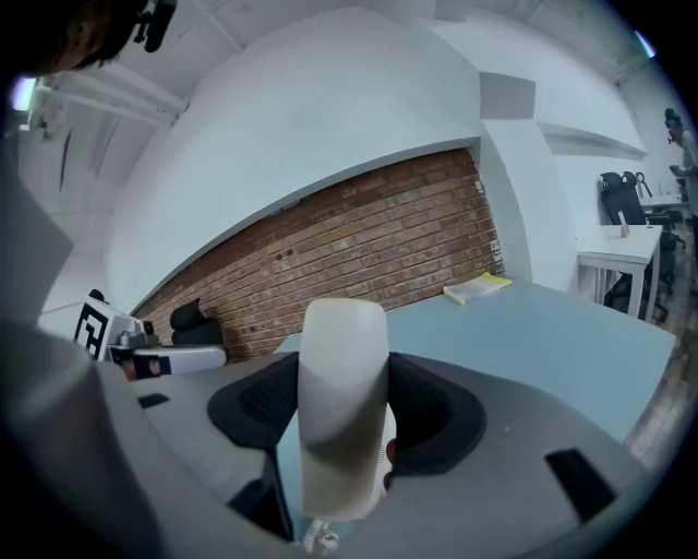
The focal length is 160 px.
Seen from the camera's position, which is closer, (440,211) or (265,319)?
(440,211)

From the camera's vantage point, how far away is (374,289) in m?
0.81

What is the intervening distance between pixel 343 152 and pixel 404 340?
77.1 centimetres

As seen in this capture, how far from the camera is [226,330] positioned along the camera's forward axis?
1014 millimetres

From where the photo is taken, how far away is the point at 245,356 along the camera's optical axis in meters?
1.02

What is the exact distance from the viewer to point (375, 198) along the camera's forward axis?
74.1 centimetres

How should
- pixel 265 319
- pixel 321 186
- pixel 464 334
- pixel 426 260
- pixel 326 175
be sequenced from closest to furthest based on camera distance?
pixel 464 334
pixel 326 175
pixel 321 186
pixel 426 260
pixel 265 319

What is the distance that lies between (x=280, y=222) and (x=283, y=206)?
83 mm

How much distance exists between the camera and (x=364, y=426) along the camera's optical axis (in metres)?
0.07

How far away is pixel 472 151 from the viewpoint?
59.2 centimetres

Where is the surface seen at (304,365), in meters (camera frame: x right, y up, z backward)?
(-0.024, -0.051, -0.084)

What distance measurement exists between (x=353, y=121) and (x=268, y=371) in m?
0.88

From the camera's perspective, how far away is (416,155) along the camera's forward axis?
0.63m

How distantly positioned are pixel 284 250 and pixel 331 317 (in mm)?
842

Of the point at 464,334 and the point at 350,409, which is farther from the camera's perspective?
the point at 464,334

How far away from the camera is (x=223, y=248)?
91.5 centimetres

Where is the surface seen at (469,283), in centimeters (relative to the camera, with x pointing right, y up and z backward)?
(58.7, -4.2, -68.6)

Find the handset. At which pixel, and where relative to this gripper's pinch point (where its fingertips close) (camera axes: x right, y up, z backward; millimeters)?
(341, 404), offset (4, -16, 32)
